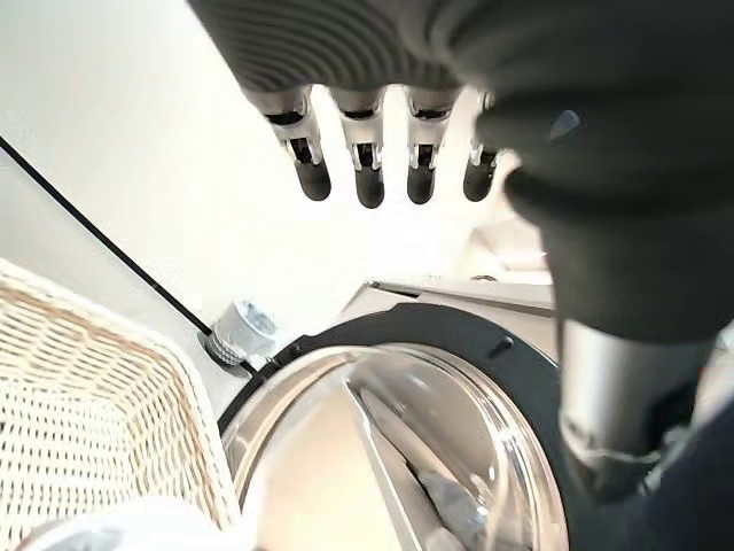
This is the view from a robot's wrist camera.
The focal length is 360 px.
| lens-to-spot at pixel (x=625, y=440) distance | 9 centimeters |
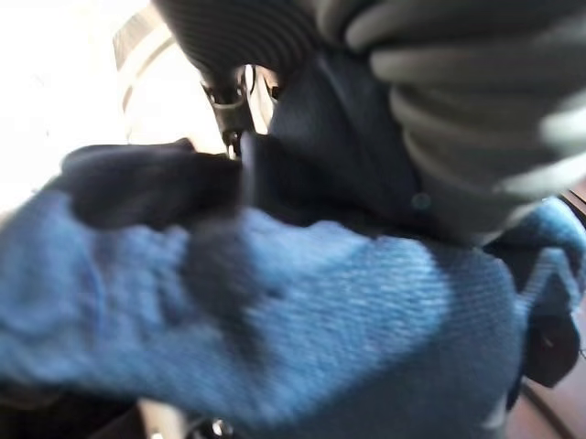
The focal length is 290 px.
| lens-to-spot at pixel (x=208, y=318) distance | 7 centimeters |
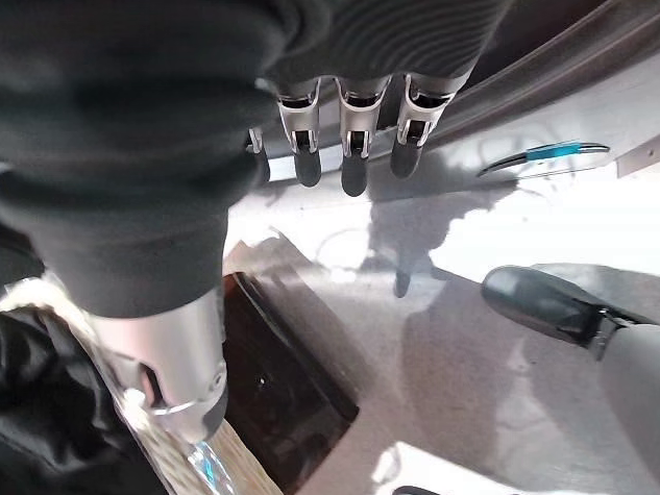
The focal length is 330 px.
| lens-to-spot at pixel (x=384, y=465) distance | 54 centimeters |
